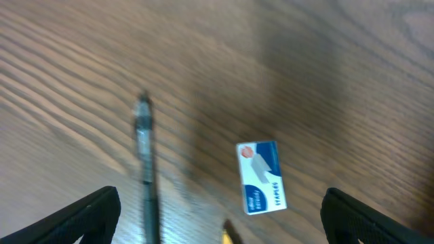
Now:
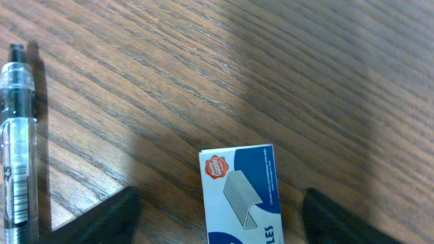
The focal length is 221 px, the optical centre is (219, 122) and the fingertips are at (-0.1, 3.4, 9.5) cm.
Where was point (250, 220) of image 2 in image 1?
[265, 179]
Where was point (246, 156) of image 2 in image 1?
[262, 146]
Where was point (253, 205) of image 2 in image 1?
[266, 171]
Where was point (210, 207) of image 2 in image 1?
[244, 172]
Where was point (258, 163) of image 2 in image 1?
[268, 150]
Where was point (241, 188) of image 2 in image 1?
[259, 163]
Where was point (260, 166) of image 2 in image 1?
[269, 152]
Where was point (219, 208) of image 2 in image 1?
[249, 172]
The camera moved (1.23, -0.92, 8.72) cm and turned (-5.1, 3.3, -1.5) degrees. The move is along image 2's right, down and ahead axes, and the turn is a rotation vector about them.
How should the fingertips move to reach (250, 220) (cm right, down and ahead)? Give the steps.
In image 1: (265, 179)
Lens distortion: small
Without the rotation = (265, 179) rotated by (5.1, -3.3, 1.5) degrees = (250, 159)
Disparity in y = 159 − 220 = -61 px
Pixels from centre = 159 − 122 = 37 px
Depth = (focal length × move down − pixels from centre × move ahead) / disparity = (221 × (-0.92) − 37 × 8.72) / (-61) = (-203.32 − 322.64) / (-61) = -525.96 / (-61) = 8.6 cm
Right of the camera = (x − centre x) × depth / focal length = (250 − 219) × 8.6 / 221 = 1.2 cm
Down from the camera = (y − centre y) × depth / focal length = (220 − 122) × 8.6 / 221 = 3.8 cm
Offset = (right, down, depth) − fingertips = (1.2, 3.8, 8.6) − (-0.1, 3.4, 9.5) = (1.3, 0.4, -0.9) cm
Between the fingers? yes
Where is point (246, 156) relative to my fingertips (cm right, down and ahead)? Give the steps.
In image 1: (262, 146)
Lens distortion: small
Without the rotation = (262, 146) rotated by (5.1, -3.3, 1.5) degrees = (248, 127)
Disparity in y = 127 − 156 = -29 px
Pixels from centre = 127 − 122 = 5 px
Depth = (focal length × move down − pixels from centre × move ahead) / disparity = (221 × (-0.92) − 5 × 8.72) / (-29) = (-203.32 − 43.6) / (-29) = -246.92 / (-29) = 8.5 cm
Right of the camera = (x − centre x) × depth / focal length = (246 − 219) × 8.5 / 221 = 1.0 cm
Down from the camera = (y − centre y) × depth / focal length = (156 − 122) × 8.5 / 221 = 1.3 cm
Offset = (right, down, depth) − fingertips = (1.0, 1.3, 8.5) − (-0.1, 3.4, 9.5) = (1.1, -2.1, -1.0) cm
Between the fingers? no
